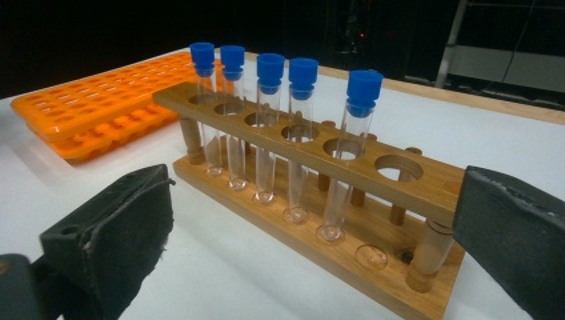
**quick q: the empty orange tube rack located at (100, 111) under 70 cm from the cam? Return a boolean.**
true

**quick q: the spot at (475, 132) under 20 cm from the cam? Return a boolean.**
false

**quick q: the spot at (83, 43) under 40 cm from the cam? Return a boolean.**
false

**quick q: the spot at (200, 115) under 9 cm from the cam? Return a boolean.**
false

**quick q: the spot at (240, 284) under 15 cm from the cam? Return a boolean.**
false

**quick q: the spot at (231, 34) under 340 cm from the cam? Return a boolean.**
true

